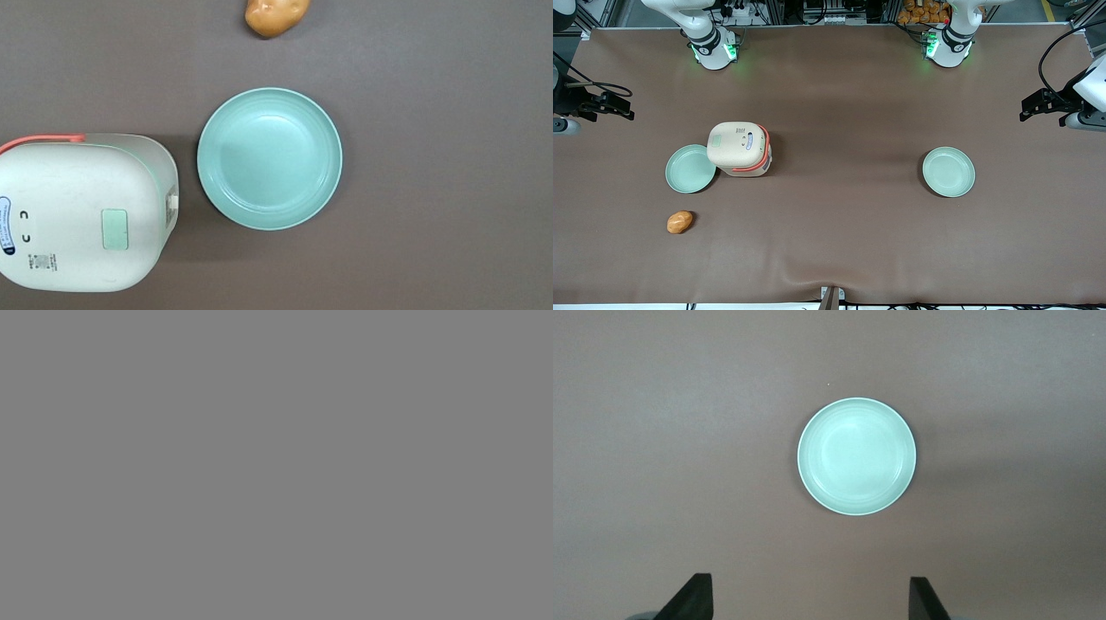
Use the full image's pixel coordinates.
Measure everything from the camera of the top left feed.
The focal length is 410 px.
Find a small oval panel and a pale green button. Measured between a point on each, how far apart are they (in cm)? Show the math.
Small oval panel: at (2, 225), depth ≈ 41.9 cm
Pale green button: at (112, 229), depth ≈ 41.8 cm
Difference in the image plane ≈ 11.5 cm
Depth difference = 41.9 - 41.8 = 0.1 cm
Straight-line distance = √(difference in the image plane² + depth difference²) = √(11.5² + 0.1²) = 11.5 cm
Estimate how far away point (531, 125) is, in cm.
57.1
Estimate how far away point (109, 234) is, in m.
0.418
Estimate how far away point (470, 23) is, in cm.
54.5
